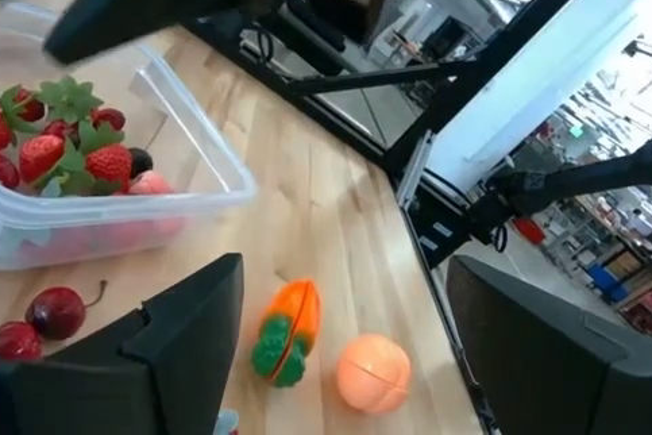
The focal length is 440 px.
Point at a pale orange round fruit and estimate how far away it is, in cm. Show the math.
Location: (374, 368)
Opposite edges: (337, 367), (409, 381)
Apparent span = √((409 − 337)² + (381 − 367)²) = 73 px
Real span ≈ 5.0 cm
Distance = focal length × real span / apparent span = 440 × 5.0 / 73 = 30.1 cm
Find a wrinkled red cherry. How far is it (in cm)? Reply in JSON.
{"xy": [11, 342], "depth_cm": 17.9}
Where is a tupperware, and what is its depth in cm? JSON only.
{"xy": [14, 231], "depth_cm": 20.0}
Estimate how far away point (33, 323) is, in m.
0.200
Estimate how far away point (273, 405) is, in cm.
26.3
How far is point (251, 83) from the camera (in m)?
0.685
